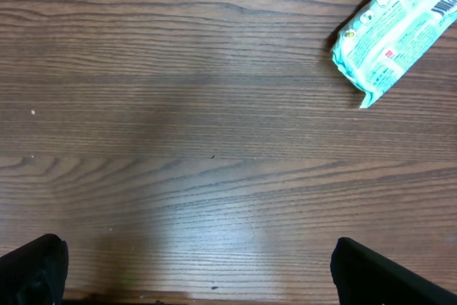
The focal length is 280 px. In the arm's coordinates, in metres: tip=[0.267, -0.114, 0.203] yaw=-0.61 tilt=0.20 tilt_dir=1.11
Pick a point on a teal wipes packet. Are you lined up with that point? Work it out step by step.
Teal wipes packet: pixel (394, 29)
Spot straight below the gripper: (202, 134)
Error right in the picture ~ 0.170 m
Error up in the picture ~ 0.103 m
Picture right, in the arm's axes = (cos(yaw), sin(yaw)) = (cos(-0.61), sin(-0.61)) = (0.820, -0.573)
Picture up, in the arm's axes = (-sin(yaw), cos(yaw)) = (0.573, 0.820)
Move = error right * picture right + error up * picture up = 0.170 * (0.820, -0.573) + 0.103 * (0.573, 0.820) = (0.198, -0.013) m
Goal = tip + move = (0.267, -0.114) + (0.198, -0.013) = (0.465, -0.127) m
Distance to move = sqrt(0.198**2 + (-0.013)**2) = 0.198 m
Lined up (within 0.02 m)? 0.198 >= 0.02, so no
